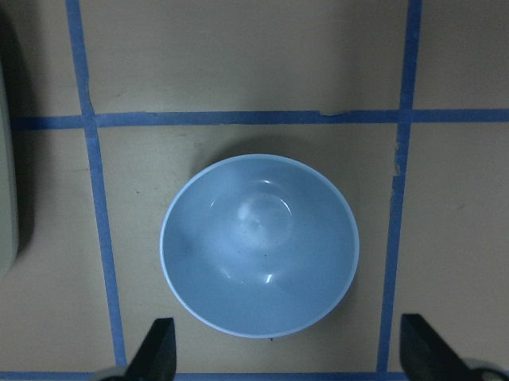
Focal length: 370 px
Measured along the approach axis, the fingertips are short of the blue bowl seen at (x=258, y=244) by 14.7 cm.
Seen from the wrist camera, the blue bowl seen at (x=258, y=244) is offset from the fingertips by 1.2 cm left.
